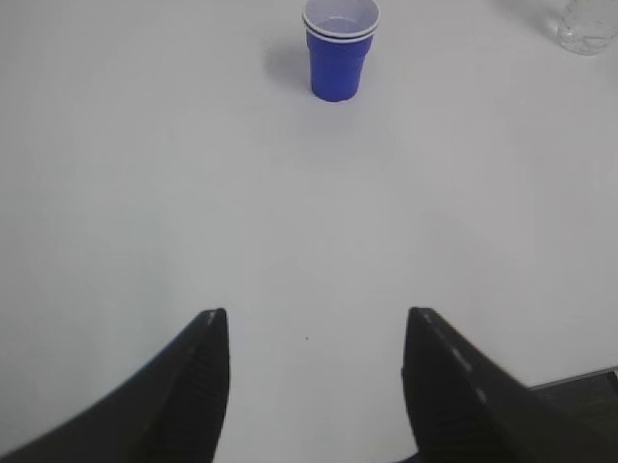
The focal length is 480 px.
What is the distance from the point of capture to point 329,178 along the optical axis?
1.466 feet

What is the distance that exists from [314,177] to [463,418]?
375 mm

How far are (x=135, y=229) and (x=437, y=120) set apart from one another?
30.8 centimetres

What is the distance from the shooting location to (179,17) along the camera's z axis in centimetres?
57.1

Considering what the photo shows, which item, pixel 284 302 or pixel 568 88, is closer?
pixel 284 302

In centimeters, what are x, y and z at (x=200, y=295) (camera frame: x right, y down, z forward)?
(-8.4, 5.0, 38.1)

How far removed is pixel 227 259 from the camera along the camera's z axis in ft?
1.310

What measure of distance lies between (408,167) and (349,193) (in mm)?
65

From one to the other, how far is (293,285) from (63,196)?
219 mm

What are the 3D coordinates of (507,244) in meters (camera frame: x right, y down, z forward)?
(0.168, 0.011, 0.413)

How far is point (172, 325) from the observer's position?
368 millimetres

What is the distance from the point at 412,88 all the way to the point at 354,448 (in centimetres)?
36.0

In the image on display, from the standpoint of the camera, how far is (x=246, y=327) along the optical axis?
36.9 cm

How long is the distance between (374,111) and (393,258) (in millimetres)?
173

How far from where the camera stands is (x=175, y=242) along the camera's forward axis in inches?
15.99

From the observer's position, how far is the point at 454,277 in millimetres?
394

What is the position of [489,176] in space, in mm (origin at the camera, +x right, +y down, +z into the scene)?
(167, -52, 453)

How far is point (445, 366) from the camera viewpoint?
91 millimetres

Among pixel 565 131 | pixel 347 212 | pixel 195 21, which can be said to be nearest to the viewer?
pixel 347 212

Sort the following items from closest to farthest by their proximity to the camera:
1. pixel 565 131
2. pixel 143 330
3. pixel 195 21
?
pixel 143 330
pixel 565 131
pixel 195 21

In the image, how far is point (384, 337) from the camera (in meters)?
0.367

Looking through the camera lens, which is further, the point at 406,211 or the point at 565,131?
the point at 565,131

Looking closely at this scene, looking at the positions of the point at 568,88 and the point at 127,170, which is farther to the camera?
the point at 568,88
